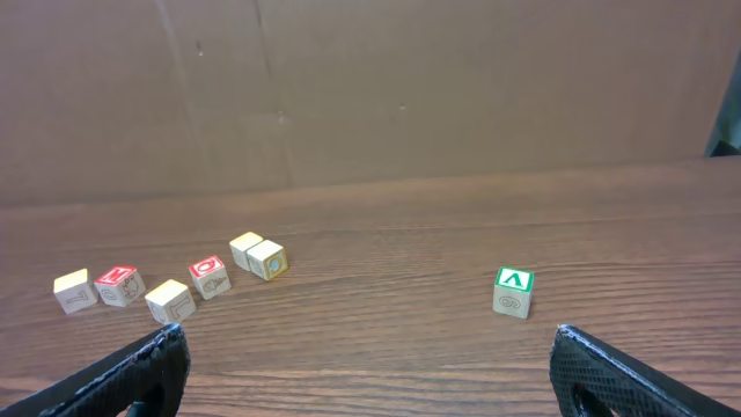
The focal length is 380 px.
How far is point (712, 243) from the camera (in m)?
0.396
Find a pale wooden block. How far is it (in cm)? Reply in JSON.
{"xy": [75, 293], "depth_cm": 39.4}
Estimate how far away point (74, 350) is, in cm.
35.1
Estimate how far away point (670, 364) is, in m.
0.275
